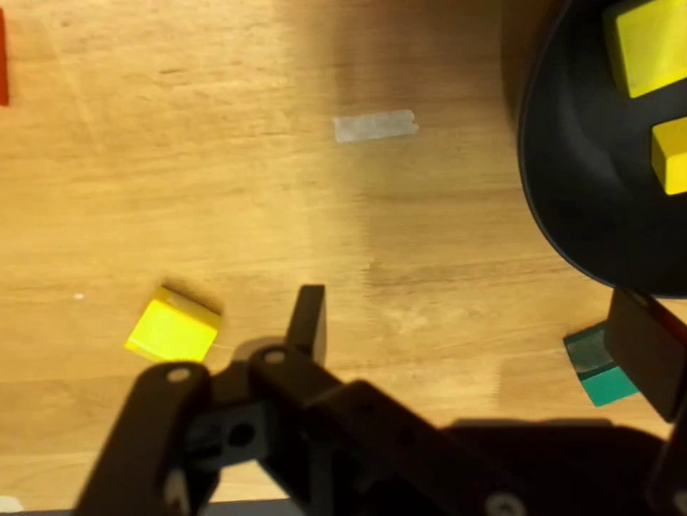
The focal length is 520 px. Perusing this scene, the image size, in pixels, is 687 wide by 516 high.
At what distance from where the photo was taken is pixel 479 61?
0.242m

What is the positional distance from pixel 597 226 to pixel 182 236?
22.1 cm

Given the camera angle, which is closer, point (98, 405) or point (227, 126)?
point (227, 126)

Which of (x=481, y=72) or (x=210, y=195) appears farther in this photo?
(x=210, y=195)

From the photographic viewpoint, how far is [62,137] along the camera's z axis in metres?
0.275

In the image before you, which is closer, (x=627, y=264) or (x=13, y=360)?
(x=627, y=264)

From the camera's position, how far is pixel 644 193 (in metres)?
0.260

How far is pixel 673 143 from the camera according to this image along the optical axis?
0.781 ft

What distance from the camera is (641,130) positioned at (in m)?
0.251

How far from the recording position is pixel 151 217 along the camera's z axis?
297 millimetres

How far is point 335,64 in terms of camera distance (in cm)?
24.7

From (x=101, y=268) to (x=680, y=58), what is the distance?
0.315 meters

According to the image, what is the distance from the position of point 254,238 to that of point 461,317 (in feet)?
0.443

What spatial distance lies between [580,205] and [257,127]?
163 mm

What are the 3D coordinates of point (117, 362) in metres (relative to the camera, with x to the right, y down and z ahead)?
(-0.149, 0.069, 0.358)

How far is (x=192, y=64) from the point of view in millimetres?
251

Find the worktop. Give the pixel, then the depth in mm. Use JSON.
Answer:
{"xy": [261, 214], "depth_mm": 292}

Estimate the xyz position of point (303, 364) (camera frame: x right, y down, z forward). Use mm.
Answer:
(-8, 23, 113)
